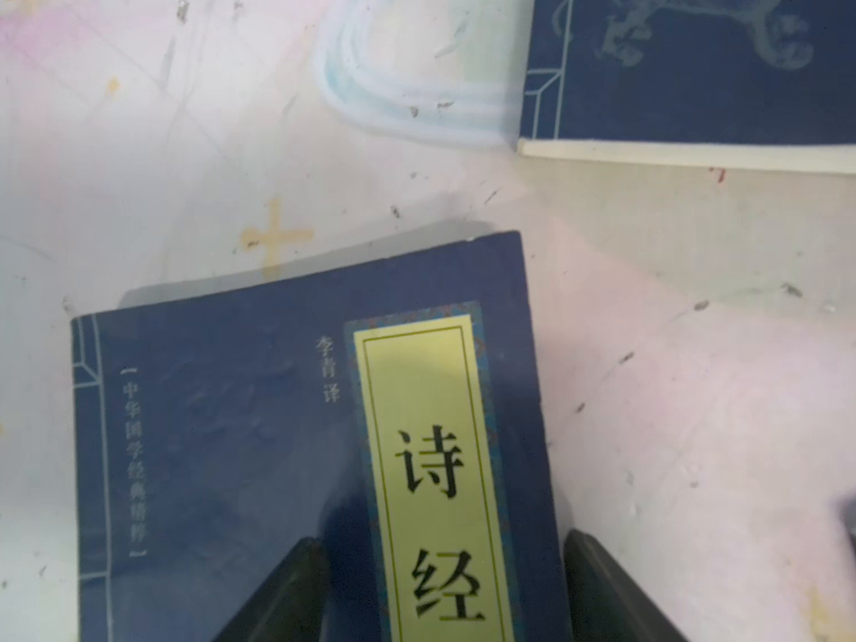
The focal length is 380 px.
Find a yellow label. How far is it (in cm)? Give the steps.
Position in the image: (446, 583)
Opposite edges: (376, 492), (493, 477)
Apparent span = √((493 − 376)² + (492 − 477)²) = 118 px
True span ≈ 2.8 cm
Distance = focal length × true span ÷ apparent span = 380 × 2.8 ÷ 118 = 9.0 cm
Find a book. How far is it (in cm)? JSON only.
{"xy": [326, 405], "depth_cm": 9.4}
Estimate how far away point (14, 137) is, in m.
0.133
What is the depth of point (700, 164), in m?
0.095
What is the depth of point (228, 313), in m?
0.100
